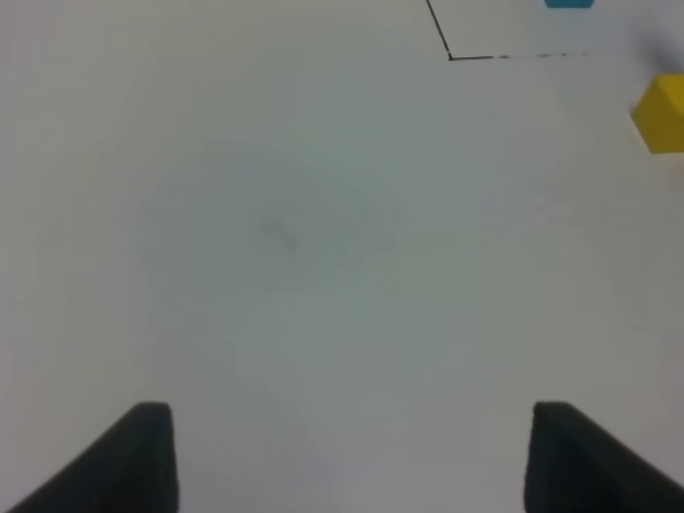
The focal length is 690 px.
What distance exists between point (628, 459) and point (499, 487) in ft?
0.855

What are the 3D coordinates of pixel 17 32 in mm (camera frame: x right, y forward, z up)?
(-228, 491, 157)

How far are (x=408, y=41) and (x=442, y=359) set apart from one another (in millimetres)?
271

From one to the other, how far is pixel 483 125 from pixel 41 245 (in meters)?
0.298

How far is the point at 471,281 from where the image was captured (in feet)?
1.348

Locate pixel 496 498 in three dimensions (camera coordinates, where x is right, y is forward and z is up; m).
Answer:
(0.075, 0.339, -0.117)

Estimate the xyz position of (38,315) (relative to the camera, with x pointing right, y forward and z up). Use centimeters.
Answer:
(-15.9, 36.6, -3.1)

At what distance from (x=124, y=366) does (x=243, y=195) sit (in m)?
0.129

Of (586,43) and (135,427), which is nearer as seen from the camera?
(135,427)

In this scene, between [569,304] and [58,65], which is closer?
[569,304]

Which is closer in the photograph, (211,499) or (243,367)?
(211,499)

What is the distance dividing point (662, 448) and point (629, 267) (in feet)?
0.375

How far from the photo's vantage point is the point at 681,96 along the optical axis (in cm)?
46.4

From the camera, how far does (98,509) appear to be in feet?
0.288

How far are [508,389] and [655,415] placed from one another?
80mm

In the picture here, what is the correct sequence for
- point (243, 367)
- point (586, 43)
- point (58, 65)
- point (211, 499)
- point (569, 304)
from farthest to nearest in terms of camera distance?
point (586, 43) → point (58, 65) → point (569, 304) → point (243, 367) → point (211, 499)

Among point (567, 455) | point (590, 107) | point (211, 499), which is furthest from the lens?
point (590, 107)

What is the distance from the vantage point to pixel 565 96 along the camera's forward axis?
1.695 ft

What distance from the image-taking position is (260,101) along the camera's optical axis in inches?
18.86

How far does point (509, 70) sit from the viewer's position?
0.528 metres

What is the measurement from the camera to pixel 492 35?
1.805 ft

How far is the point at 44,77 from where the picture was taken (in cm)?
46.8

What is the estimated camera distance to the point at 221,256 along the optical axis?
15.79 inches
